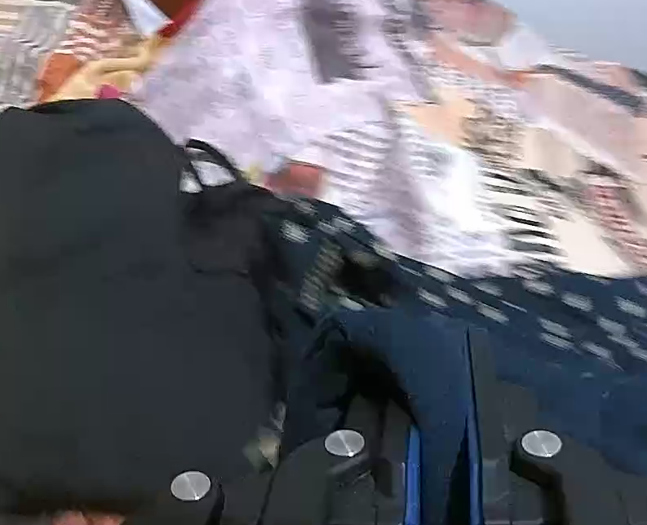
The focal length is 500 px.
Please compare the point at (x=593, y=70) and the point at (x=387, y=255) and say which is nearer to the camera. Answer in JSON.
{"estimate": "point at (x=387, y=255)"}
What's the distance to the point at (x=224, y=159) from the camera position in m? Answer in JSON.
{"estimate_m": 0.402}
Estimate the distance from the camera to the point at (x=469, y=293). Measure in m. Answer in JSON.
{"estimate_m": 0.283}
How far does the camera sit from the point at (x=233, y=316) in m? Answer in JSON.
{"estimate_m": 0.303}
Is the point at (x=602, y=185) less than 1 m out from the lens? Answer in JSON.
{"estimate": true}
How far from the camera would you say the point at (x=387, y=497) is in m? Answer in JSON.
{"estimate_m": 0.074}
